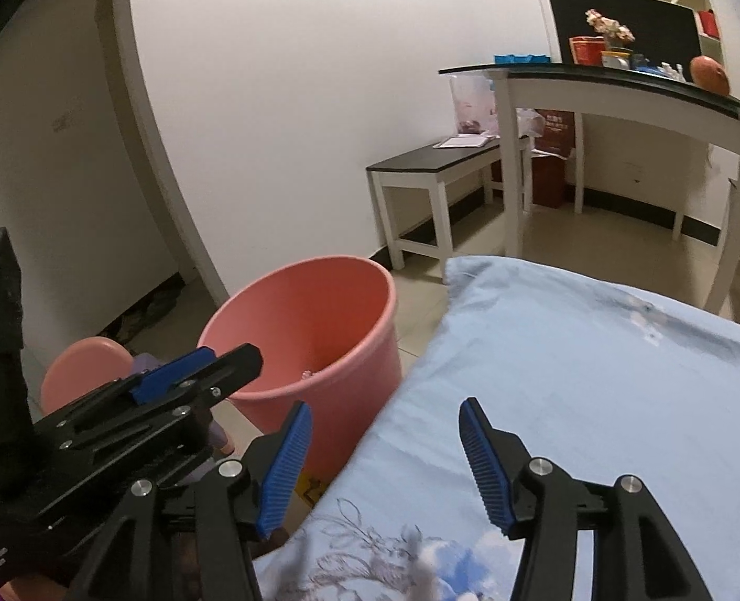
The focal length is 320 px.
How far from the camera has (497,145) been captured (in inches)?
44.47

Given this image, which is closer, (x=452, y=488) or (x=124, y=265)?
(x=452, y=488)

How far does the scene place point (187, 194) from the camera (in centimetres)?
72.7

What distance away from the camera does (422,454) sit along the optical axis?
20.1cm

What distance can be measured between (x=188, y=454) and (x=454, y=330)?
0.244m

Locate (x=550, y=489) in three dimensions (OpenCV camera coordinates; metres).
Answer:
(0.043, 0.045, 0.059)

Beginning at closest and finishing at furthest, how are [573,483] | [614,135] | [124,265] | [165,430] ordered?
[573,483] < [165,430] < [614,135] < [124,265]

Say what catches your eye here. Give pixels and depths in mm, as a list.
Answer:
- bucket [306, 331]: 445 mm
- small blurred white scrap [421, 592]: 124 mm
- sheet [600, 368]: 214 mm

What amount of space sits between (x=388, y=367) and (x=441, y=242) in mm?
863

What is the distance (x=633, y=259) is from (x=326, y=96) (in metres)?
1.382

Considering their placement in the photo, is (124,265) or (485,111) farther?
(124,265)

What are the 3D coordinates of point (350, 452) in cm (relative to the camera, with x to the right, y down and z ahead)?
(-2.3, 16.2, 31.8)

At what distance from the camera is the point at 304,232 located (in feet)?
3.373

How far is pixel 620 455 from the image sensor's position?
0.153m

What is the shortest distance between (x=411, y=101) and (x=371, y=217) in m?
0.552

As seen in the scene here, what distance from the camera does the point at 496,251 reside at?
1317 millimetres

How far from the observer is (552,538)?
0.044 meters

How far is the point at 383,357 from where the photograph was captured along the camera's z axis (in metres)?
0.286
